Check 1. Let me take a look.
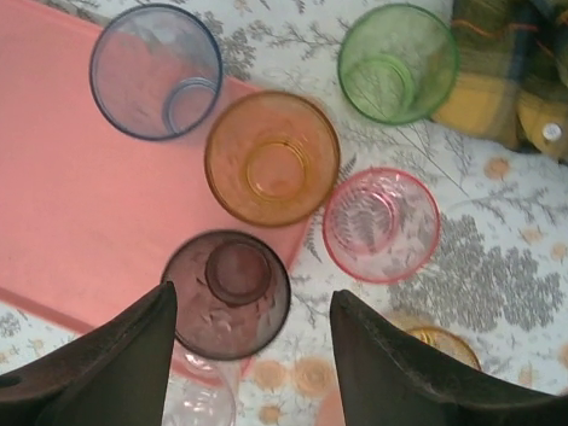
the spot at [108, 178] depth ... 17.0 inches
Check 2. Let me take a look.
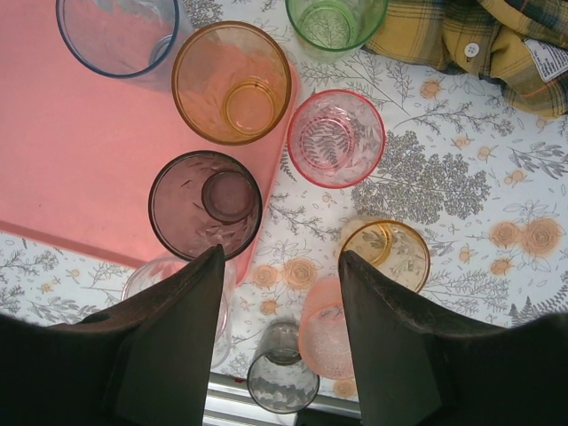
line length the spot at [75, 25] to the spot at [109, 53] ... 1.1 inches
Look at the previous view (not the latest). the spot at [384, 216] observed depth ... 17.0 inches
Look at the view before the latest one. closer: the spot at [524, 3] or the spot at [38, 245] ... The spot at [524, 3]
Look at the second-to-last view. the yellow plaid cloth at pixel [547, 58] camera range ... 15.4 inches
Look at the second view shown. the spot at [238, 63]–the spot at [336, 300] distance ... 9.1 inches
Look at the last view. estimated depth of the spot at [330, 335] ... 13.3 inches
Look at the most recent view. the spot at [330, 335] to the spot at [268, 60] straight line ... 9.9 inches
